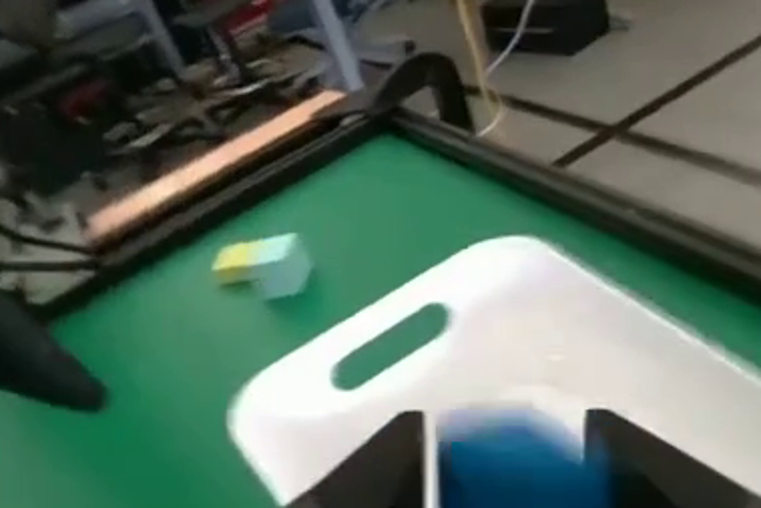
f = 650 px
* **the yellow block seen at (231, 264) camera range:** 46.0 cm
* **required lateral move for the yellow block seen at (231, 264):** left
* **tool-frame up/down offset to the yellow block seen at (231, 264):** down 6.6 cm
